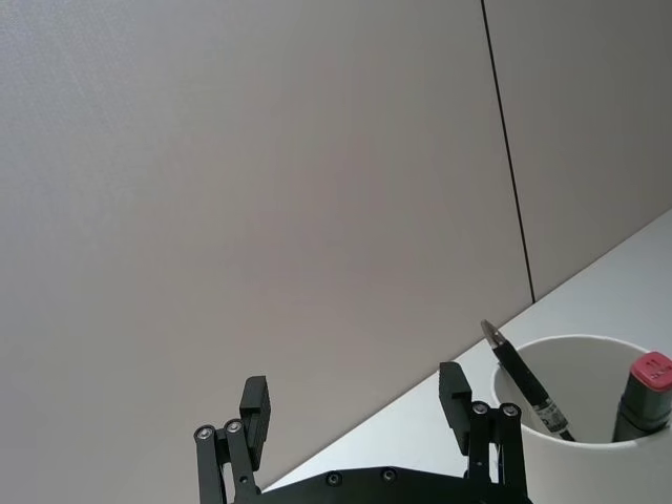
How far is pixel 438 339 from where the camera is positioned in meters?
0.430

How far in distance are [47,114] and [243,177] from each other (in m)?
0.126

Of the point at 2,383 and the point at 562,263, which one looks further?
the point at 562,263

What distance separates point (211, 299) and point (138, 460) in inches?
5.06

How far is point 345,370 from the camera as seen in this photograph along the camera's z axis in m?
0.380

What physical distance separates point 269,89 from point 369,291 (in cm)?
19.2

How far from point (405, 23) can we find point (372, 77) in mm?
59

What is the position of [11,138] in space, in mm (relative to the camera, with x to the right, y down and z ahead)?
(-193, -64, 243)

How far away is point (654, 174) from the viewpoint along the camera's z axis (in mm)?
579

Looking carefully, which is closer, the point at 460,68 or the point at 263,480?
the point at 263,480

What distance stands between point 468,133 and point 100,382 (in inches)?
15.01

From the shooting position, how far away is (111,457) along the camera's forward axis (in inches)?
11.51

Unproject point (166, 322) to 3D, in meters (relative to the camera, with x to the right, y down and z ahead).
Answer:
(-0.124, 0.056, 0.299)

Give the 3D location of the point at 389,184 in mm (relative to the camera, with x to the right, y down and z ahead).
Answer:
(46, -56, 375)

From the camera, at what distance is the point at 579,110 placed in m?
0.483

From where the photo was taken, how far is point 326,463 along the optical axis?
1.190 ft

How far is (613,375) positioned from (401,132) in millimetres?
246

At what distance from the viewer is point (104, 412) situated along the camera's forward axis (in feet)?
0.940

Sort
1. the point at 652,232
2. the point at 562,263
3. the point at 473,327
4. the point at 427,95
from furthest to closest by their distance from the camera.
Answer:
the point at 652,232 → the point at 562,263 → the point at 473,327 → the point at 427,95

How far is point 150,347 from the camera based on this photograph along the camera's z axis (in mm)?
296

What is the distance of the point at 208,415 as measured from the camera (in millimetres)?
323

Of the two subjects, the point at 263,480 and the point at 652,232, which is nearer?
the point at 263,480

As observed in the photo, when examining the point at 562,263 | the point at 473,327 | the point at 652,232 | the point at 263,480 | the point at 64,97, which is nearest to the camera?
the point at 64,97
